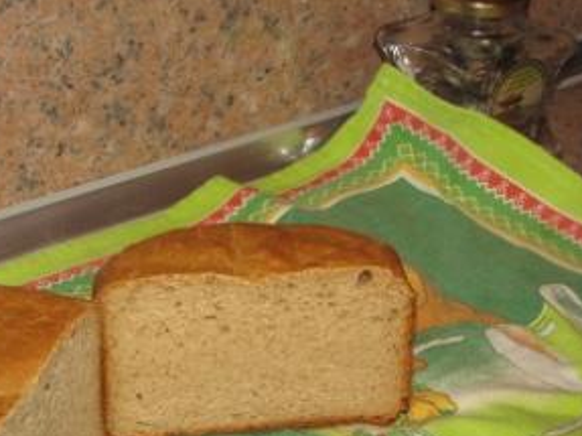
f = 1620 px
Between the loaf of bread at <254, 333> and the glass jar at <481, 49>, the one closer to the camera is the loaf of bread.
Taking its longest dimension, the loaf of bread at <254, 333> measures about 5.6in.
